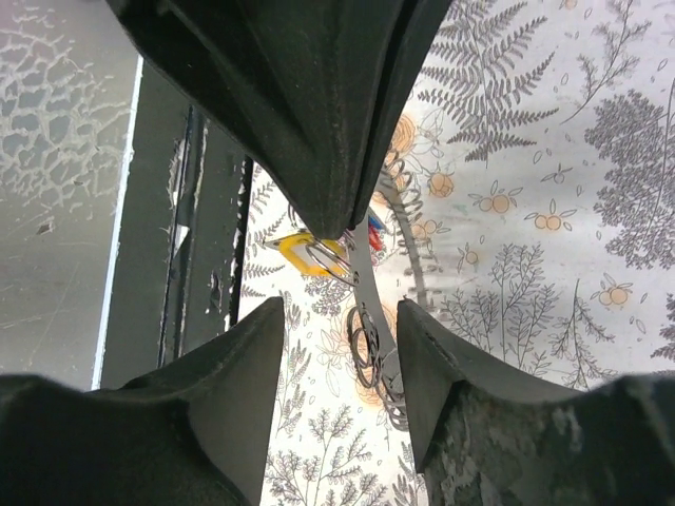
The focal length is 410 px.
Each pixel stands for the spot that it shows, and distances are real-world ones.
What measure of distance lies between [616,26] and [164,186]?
372 millimetres

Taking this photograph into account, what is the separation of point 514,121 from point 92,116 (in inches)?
15.25

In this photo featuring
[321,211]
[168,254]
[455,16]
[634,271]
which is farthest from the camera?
[168,254]

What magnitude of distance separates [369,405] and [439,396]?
0.22m

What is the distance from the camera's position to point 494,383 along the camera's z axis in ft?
0.24

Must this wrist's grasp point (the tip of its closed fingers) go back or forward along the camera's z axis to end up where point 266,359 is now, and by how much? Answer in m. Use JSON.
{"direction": "back", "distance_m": 0.031}

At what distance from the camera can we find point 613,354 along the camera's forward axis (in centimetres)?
25.8

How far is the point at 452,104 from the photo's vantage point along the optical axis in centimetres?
30.9

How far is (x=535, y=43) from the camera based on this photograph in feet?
0.98

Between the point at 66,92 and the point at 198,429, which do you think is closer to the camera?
the point at 198,429

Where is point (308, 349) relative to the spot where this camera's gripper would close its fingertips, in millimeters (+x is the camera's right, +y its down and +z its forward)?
(-24, 51, 163)

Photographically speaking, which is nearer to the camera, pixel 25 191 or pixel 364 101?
pixel 364 101

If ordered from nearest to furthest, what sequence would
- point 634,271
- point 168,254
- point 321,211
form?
1. point 321,211
2. point 634,271
3. point 168,254

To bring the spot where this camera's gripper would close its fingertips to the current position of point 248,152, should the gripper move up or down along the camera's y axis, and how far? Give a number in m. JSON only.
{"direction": "up", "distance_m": 0.048}

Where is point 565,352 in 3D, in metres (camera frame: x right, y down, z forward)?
(0.146, 0.062, 0.266)

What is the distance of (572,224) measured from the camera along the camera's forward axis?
27.5cm

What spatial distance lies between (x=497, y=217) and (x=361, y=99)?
0.760 feet

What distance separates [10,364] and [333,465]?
12.85 inches

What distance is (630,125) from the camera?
0.27 meters

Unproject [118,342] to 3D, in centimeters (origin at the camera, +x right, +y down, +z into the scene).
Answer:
(-19.3, 7.3, 35.6)

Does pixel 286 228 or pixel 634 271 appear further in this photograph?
pixel 286 228

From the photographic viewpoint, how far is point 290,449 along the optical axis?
0.31 m

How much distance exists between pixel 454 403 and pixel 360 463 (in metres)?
0.25

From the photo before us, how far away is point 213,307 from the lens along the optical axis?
1.112 feet

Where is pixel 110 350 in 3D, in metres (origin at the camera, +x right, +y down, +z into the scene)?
(-0.202, 0.081, 0.358)

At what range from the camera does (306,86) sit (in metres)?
0.09

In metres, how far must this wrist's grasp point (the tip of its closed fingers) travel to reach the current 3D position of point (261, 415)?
0.05
